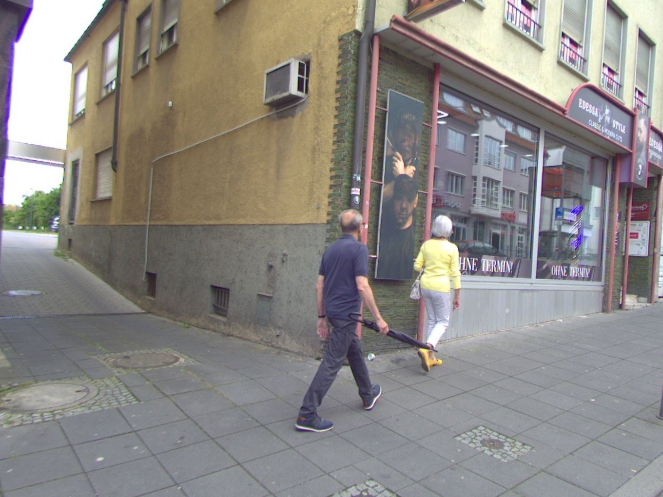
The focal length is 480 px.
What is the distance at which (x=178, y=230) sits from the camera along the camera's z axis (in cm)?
896

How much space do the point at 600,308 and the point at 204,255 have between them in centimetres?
772

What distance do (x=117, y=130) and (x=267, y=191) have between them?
25.0 ft

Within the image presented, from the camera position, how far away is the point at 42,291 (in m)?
10.5

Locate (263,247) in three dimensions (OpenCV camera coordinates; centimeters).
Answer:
(-91, -2, 655)

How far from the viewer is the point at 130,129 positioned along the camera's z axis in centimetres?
1157

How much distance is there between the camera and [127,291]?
11.0 metres

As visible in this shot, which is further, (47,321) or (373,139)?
(47,321)

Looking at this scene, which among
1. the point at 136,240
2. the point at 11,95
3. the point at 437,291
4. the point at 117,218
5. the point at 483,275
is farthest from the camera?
the point at 117,218

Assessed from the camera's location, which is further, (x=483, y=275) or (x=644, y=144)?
(x=644, y=144)

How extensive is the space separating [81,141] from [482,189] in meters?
27.2

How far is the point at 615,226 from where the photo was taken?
9.67 metres

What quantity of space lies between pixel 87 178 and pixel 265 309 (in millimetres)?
10949

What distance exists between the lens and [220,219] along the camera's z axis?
7669mm

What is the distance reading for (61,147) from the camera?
17.6m

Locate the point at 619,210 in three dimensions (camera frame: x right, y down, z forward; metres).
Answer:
(5.90, -0.76, 9.71)

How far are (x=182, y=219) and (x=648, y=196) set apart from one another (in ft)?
35.2

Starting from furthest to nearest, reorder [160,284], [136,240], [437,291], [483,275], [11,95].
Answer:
[136,240] > [160,284] > [483,275] > [437,291] > [11,95]

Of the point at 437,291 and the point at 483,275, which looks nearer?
the point at 437,291

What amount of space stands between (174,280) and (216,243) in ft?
5.89

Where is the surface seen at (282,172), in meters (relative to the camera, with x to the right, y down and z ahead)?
(-0.63, -0.95, 6.30)

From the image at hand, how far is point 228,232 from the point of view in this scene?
735cm

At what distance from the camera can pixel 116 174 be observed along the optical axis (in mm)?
12272
